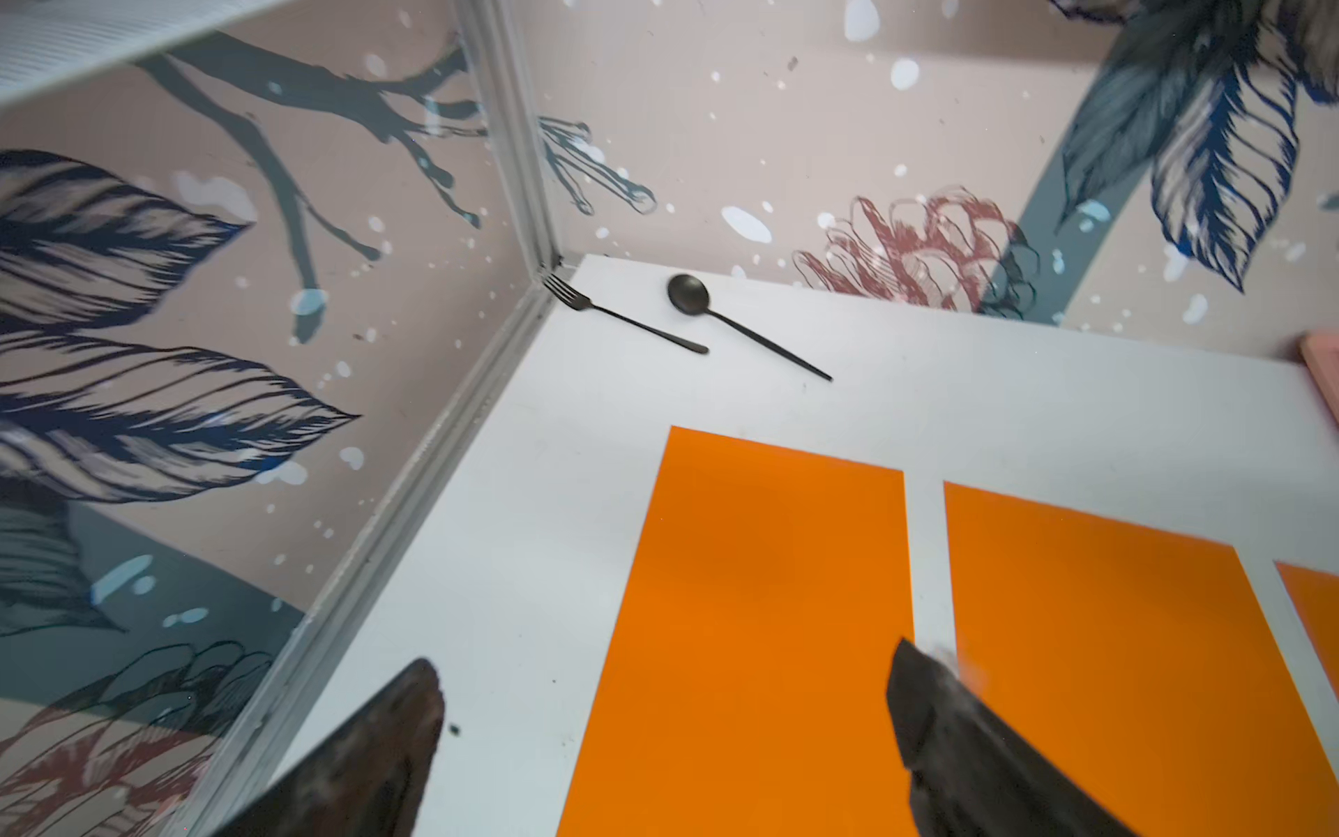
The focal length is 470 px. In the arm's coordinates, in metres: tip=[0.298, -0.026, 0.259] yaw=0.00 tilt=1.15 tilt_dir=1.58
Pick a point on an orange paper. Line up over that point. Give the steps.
Orange paper: pixel (741, 727)
Where the gripper would land: (669, 769)
Offset right in the image ≈ 0.047 m
Offset up in the image ≈ 0.020 m
Image right, in the arm's axes = (cos(yaw), sin(yaw)) = (cos(0.00), sin(0.00)) = (1.000, 0.000)
Image up, in the arm's axes = (-sin(yaw), cos(yaw)) = (0.000, 1.000)
Move = offset right × image right + offset up × image up = 0.047 × (1.000, 0.000) + 0.020 × (0.000, 1.000) = (0.047, 0.020) m
Target = tip + move = (0.298, -0.026) + (0.047, 0.020) = (0.345, -0.006) m
Length of the move = √(0.047² + 0.020²) = 0.051 m
Lined up already (within 0.02 m)? 0.051 ≥ 0.02, so no
